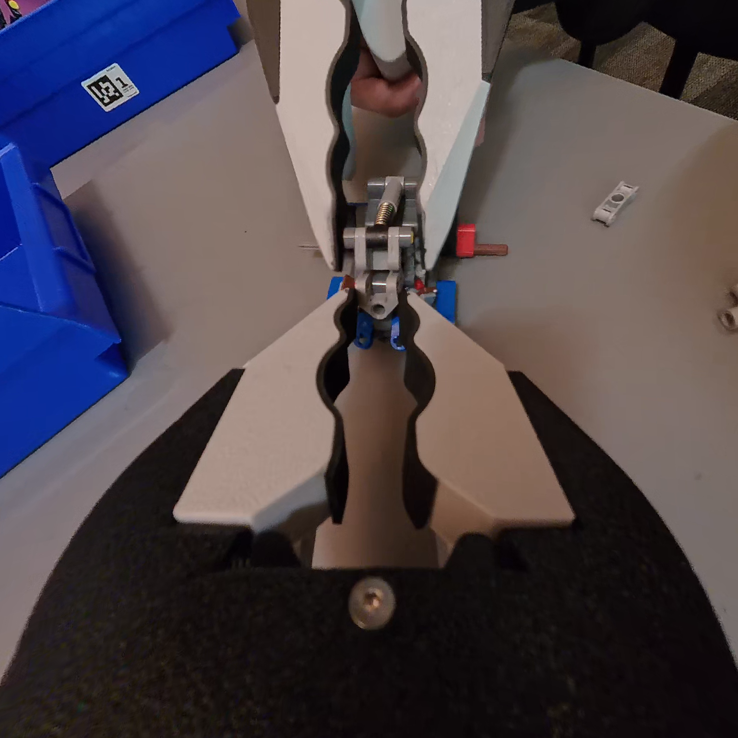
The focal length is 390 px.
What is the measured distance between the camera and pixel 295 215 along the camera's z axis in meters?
0.230

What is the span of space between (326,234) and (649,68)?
159.5 cm

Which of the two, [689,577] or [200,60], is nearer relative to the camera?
[689,577]

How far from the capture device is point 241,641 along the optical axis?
0.050 metres

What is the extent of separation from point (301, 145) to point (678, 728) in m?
0.164

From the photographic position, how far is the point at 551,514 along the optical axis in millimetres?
67

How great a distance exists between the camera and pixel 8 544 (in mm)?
198

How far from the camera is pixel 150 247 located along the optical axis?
25.6 cm

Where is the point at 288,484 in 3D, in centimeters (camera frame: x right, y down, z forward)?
(-1.4, 2.0, 7.1)

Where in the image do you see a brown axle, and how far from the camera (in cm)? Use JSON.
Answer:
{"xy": [493, 250], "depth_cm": 17.6}

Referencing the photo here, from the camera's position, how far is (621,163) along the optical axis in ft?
0.587

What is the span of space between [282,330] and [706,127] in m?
0.229

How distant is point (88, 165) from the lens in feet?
1.248

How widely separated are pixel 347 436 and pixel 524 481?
105 millimetres

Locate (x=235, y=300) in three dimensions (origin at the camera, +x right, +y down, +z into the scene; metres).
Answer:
(-0.075, -0.040, 0.217)

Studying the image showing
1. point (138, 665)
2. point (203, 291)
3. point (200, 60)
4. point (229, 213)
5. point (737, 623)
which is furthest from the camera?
point (200, 60)

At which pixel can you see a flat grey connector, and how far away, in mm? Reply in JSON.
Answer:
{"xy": [615, 203], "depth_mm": 166}

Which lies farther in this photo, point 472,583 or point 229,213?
point 229,213

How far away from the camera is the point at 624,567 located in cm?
6.0
